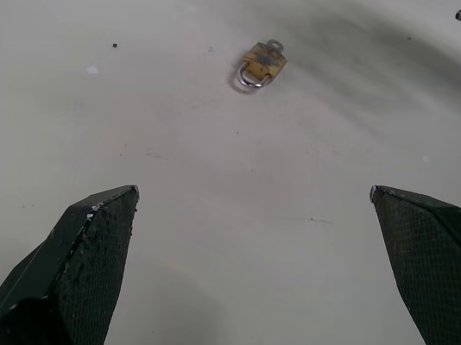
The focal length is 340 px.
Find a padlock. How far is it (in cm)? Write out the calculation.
Location: (260, 64)
Endpoints: (248, 51), (274, 77)
Apparent span = √((274 - 248)² + (77 - 51)²) = 37 px
Actual span ≈ 2.4 cm
Distance from the camera = focal length · actual span / apparent span = 340 · 2.4 / 37 = 22.1 cm
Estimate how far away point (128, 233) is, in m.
0.09
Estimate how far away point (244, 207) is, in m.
0.15
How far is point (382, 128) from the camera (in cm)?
21.8
